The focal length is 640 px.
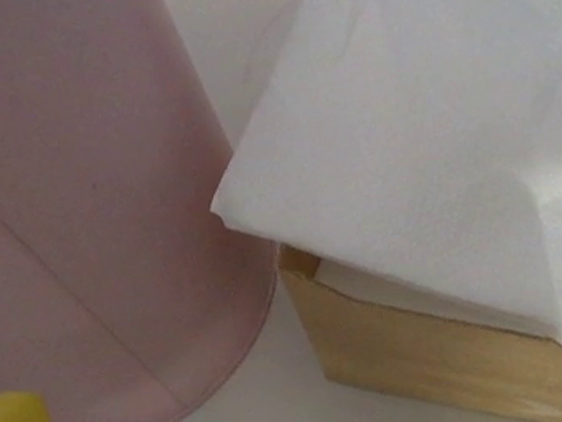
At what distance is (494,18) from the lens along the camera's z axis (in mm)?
167

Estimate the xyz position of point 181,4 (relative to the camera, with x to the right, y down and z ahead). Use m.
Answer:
(-0.046, -0.098, 0.310)

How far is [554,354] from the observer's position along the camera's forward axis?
0.115 meters

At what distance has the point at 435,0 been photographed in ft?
0.544

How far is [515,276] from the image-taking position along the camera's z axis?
12.8cm

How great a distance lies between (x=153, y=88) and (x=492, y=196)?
7.6 centimetres

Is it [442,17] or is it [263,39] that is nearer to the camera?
[442,17]

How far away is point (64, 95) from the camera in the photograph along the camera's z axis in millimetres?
109

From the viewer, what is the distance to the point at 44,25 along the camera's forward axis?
0.102 m

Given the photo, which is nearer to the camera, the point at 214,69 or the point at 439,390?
the point at 439,390

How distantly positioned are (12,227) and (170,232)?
0.036 m

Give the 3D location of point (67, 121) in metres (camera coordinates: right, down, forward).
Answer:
(-0.035, -0.015, 0.111)

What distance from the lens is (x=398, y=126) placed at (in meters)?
0.148

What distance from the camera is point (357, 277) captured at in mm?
134

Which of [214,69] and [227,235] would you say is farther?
[214,69]

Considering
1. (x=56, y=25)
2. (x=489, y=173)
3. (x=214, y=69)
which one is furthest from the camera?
(x=214, y=69)

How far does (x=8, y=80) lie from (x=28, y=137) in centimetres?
1.0

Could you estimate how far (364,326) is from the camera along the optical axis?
13.6 cm

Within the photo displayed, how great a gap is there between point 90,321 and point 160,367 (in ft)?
0.095

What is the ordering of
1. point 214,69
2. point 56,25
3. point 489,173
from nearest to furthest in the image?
point 56,25 → point 489,173 → point 214,69

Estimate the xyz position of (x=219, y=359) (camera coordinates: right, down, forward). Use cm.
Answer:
(-1.6, 4.0, 17.6)

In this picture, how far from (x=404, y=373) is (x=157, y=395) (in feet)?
0.207

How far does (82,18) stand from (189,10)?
0.205 metres
